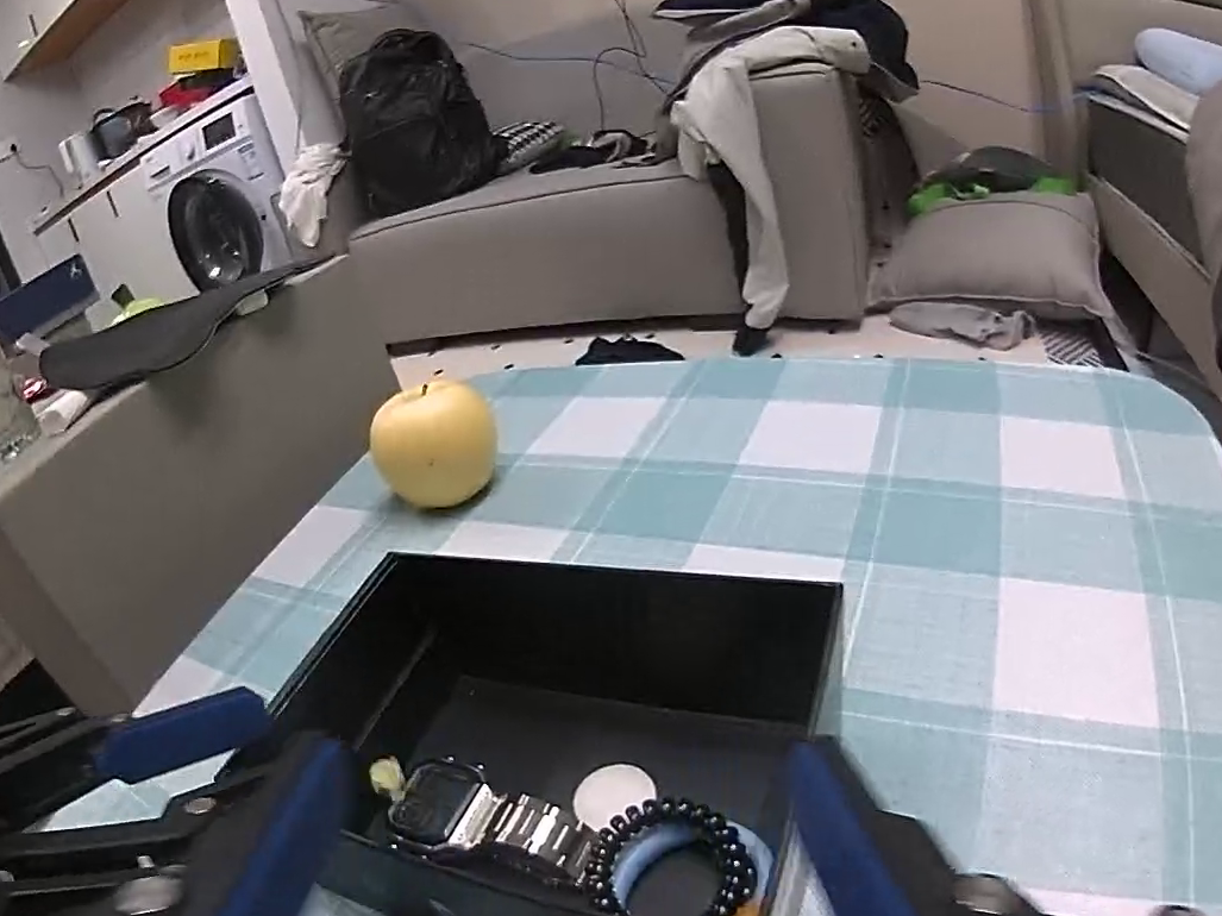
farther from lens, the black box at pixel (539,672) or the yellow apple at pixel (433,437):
the yellow apple
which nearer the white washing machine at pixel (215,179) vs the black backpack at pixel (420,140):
the black backpack
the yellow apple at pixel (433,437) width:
7 cm
